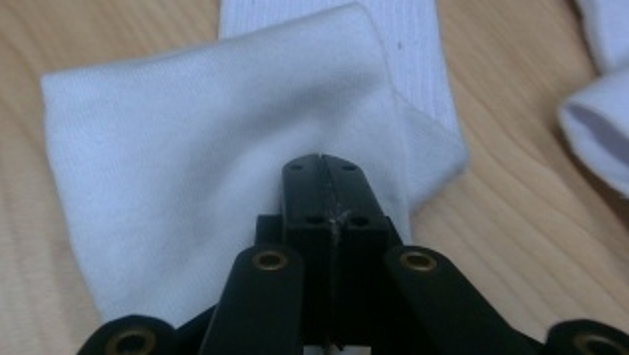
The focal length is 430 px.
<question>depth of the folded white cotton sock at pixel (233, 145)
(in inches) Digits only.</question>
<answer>3.8</answer>
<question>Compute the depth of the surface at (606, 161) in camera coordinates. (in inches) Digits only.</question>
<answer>5.2</answer>
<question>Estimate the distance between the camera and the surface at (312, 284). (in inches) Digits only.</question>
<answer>3.1</answer>
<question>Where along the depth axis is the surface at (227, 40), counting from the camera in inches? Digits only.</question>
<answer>4.1</answer>
